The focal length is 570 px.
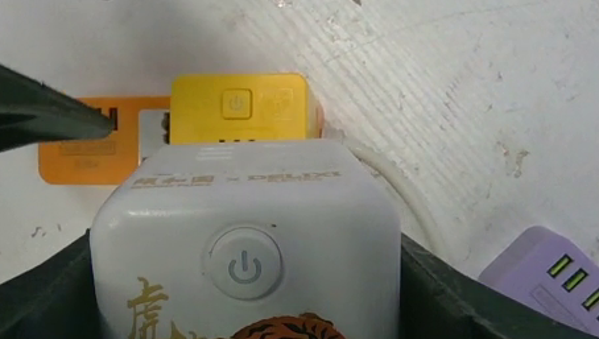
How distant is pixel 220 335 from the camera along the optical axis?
10.3 centimetres

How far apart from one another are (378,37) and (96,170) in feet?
0.57

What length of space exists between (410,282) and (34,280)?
6.8 centimetres

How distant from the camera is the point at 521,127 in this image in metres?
0.31

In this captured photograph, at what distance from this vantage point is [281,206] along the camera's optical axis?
0.10m

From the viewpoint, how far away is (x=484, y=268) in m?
0.32

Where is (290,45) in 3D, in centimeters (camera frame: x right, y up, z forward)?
(-0.5, 7.1, 32.7)

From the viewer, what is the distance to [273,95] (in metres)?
0.24

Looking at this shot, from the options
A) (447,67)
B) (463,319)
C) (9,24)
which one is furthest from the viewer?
(9,24)

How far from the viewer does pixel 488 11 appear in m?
0.31

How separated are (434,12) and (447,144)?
73 mm

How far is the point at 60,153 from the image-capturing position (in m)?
0.31

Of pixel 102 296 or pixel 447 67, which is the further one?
pixel 447 67

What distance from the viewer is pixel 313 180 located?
0.344 ft

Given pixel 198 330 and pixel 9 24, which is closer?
pixel 198 330

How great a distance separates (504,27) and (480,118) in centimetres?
5.0

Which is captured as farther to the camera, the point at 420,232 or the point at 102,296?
the point at 420,232

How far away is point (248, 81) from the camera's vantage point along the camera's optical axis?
9.41 inches

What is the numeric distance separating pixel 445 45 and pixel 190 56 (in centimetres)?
14.5

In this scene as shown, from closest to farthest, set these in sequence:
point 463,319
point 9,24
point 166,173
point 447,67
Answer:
point 463,319
point 166,173
point 447,67
point 9,24

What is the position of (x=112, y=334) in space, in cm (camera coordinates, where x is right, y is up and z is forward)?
(-3.4, -3.0, 10.2)

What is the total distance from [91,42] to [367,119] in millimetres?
173

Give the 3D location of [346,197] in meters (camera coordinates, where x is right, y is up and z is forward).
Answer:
(0.008, -0.005, 0.102)
